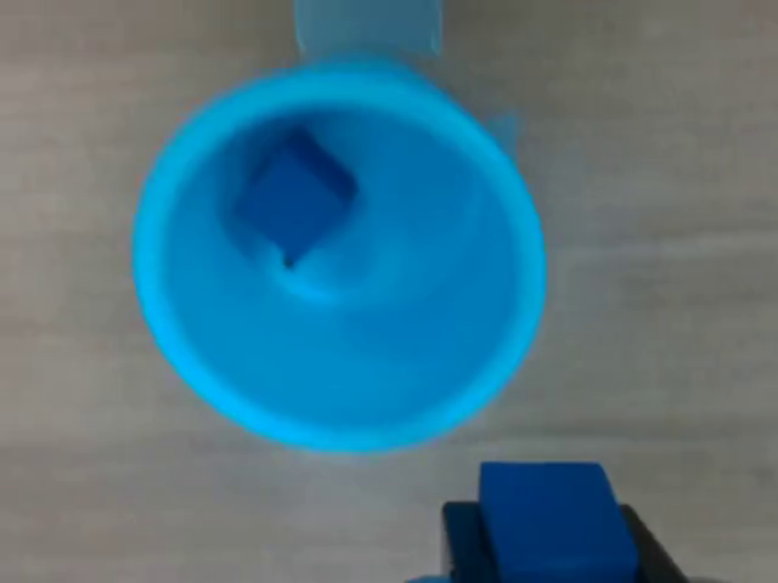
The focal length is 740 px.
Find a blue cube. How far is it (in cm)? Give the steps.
Pixel: (300, 193)
Edges: (260, 233), (334, 159)
Span in pixels = √((334 − 260)² + (233 − 159)²) = 105 px
Actual span ≈ 3.3 cm
Distance from the camera = focal length × actual span ÷ span in pixels = 740 × 3.3 ÷ 105 = 23.3 cm
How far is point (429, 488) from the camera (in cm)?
30.5
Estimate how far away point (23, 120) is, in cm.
24.0
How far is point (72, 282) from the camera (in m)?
0.27
